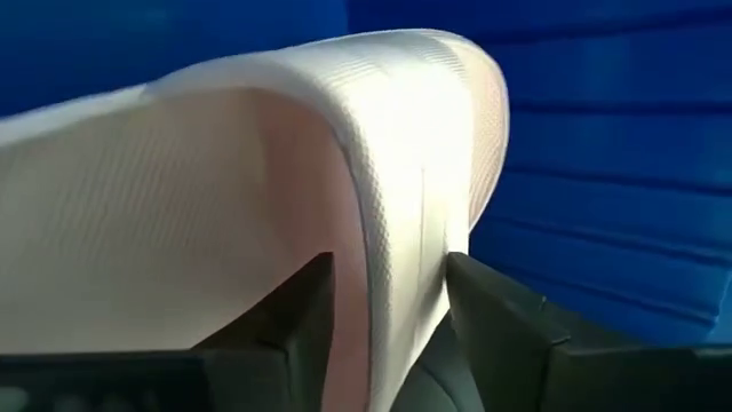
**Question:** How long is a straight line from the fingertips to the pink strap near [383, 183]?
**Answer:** 3.5 centimeters

